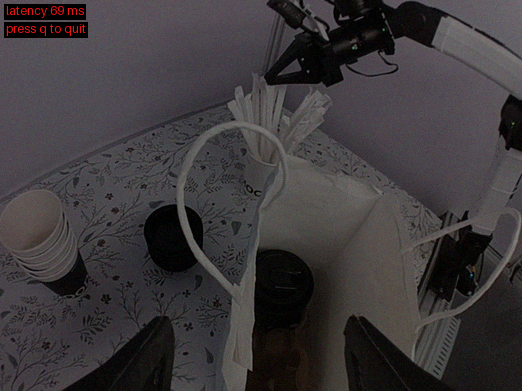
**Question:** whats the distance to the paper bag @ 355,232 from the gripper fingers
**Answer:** Roughly 9.6in.

